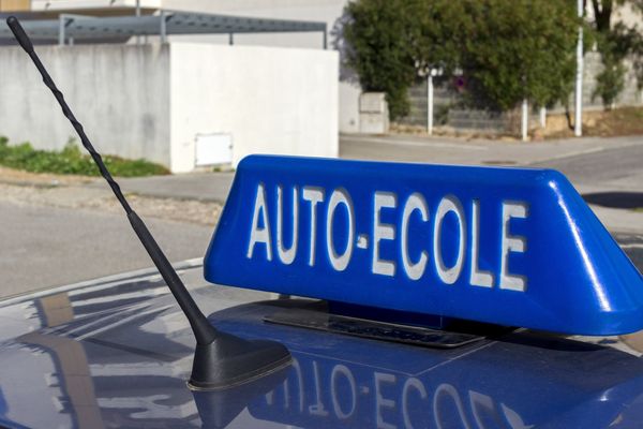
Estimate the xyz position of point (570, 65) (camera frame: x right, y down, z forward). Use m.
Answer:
(5.88, -3.50, 26.09)

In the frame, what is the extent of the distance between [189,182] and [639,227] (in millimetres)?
6848

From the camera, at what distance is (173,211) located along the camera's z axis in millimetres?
13625

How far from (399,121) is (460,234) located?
25.7m

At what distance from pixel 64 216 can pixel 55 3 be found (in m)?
19.6

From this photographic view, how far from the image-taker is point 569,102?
27.0 m

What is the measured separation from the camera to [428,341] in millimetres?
2061

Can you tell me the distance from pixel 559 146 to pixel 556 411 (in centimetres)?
2268

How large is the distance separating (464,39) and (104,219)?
14811 mm

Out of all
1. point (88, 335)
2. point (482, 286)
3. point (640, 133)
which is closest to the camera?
point (482, 286)

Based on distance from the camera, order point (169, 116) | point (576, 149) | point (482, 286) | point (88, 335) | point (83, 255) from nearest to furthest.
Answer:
point (482, 286), point (88, 335), point (83, 255), point (169, 116), point (576, 149)

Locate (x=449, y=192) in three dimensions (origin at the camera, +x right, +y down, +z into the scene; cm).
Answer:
(23, -4, 199)

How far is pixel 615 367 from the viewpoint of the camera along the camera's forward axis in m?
1.95

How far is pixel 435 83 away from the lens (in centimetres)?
2691

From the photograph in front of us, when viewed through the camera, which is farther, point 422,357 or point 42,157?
point 42,157

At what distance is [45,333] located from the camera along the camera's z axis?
2.39 m

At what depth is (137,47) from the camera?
17.6m

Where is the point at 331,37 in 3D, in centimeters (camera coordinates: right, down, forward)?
(26, -452, 2819)

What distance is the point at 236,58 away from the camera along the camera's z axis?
1828 centimetres

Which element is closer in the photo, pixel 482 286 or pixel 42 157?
pixel 482 286

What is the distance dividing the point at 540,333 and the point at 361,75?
2570 centimetres

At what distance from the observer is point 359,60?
27.6 m

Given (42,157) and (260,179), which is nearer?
(260,179)
